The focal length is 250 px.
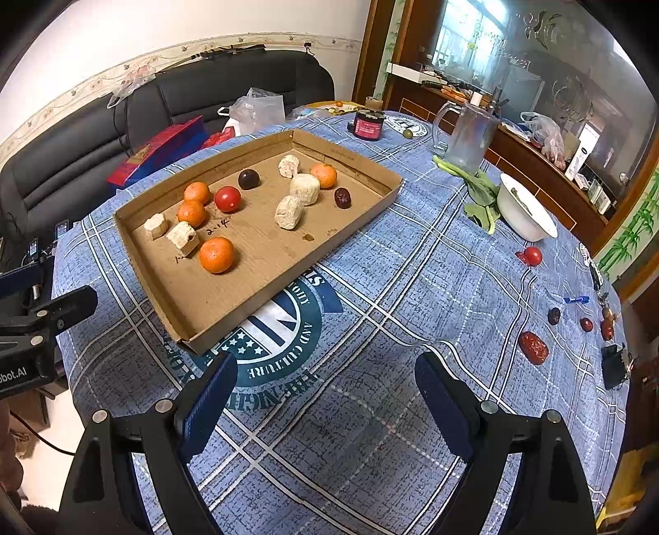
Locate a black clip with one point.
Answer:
(613, 366)

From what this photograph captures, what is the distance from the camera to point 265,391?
169 millimetres

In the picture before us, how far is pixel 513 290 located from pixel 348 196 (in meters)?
0.249

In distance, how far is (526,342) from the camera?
21.2 centimetres

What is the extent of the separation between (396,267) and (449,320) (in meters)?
0.078

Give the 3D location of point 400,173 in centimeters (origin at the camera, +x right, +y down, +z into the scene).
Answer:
(12.4, -18.5, 38.0)

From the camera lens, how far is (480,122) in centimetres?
32.7

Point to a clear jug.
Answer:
(470, 137)

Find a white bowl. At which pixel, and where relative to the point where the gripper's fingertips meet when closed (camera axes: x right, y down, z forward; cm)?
(525, 214), offset (31.6, -14.6, 16.7)

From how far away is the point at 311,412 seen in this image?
0.543 feet

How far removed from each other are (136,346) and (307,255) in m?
0.170

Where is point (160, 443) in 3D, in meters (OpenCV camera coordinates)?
(-0.045, 0.044, 0.048)

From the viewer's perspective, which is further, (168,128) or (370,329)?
(168,128)

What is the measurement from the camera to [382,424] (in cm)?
16.7

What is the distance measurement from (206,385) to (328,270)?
7.02 inches

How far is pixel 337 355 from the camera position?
196mm

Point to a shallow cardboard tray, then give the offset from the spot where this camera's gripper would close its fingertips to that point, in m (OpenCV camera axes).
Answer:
[173, 304], offset (-0.137, -0.018, 0.067)

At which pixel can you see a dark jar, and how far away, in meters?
(368, 125), 0.417 meters

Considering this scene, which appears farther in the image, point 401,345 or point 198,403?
point 401,345

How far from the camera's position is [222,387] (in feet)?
0.289

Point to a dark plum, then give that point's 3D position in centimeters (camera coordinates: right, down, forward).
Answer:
(249,180), at (-9.4, -12.8, 28.4)

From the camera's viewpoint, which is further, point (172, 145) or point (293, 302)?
point (172, 145)

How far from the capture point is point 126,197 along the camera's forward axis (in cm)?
25.2
